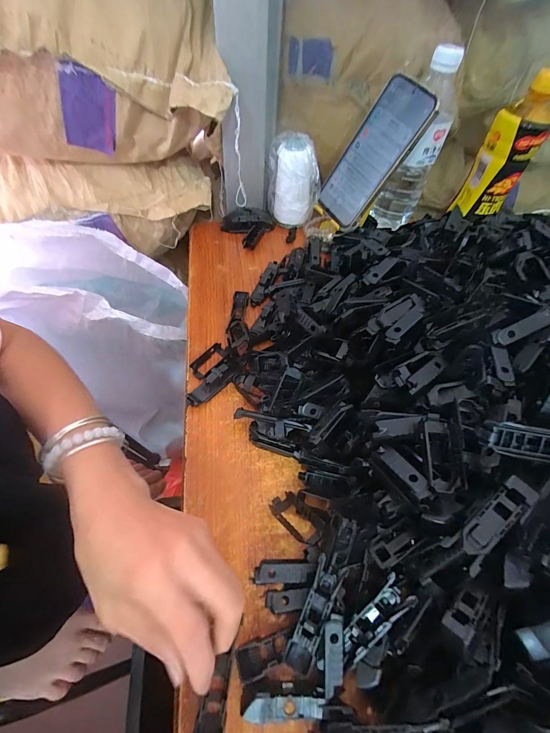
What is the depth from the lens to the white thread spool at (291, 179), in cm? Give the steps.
Edges: (296, 132), (292, 228)
Actual size across the line of sight: about 14.0 cm
Size in the image = sqrt((296 - 292)^2 + (228 - 132)^2) = 96 px
Focal length: about 320 px
Distance = focal length * actual size / size in the image = 320 * 14.0 / 96 = 46.7 cm
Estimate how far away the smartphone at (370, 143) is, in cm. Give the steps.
Edges: (421, 85), (331, 220)
Actual size across the line of sight: about 21.0 cm
Size in the image = sqrt((421 - 331)^2 + (220 - 85)^2) = 162 px
Distance = focal length * actual size / size in the image = 320 * 21.0 / 162 = 41.5 cm
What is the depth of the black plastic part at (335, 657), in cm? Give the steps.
Edges: (333, 615), (333, 697)
Actual size across the line of sight: about 5.1 cm
Size in the image = 697 - 615 = 82 px
Distance = focal length * actual size / size in the image = 320 * 5.1 / 82 = 19.9 cm
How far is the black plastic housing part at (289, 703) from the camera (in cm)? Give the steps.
Edges: (243, 709), (325, 704)
Actual size across the line of sight: about 5.2 cm
Size in the image = sqrt((325 - 243)^2 + (709 - 704)^2) = 82 px
Distance = focal length * actual size / size in the image = 320 * 5.2 / 82 = 20.3 cm
